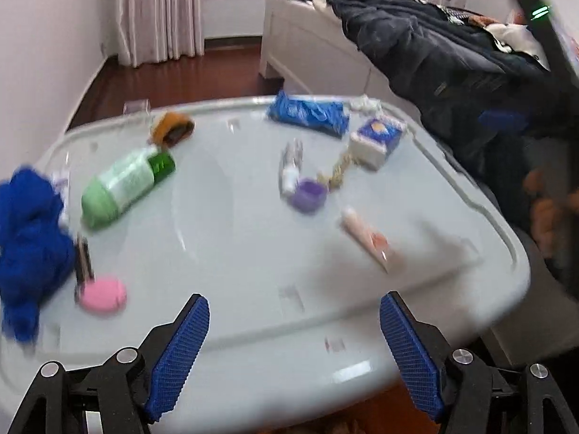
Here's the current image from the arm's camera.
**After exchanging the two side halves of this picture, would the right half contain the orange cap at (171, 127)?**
yes

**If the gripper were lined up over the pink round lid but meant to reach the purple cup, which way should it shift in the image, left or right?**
right

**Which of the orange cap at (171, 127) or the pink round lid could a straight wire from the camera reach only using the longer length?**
the orange cap

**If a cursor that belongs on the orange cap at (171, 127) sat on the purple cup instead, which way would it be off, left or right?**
right

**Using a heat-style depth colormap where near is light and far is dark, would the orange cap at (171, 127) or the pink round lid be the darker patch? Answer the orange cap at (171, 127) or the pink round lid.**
the orange cap

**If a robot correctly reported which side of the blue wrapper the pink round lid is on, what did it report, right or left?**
left

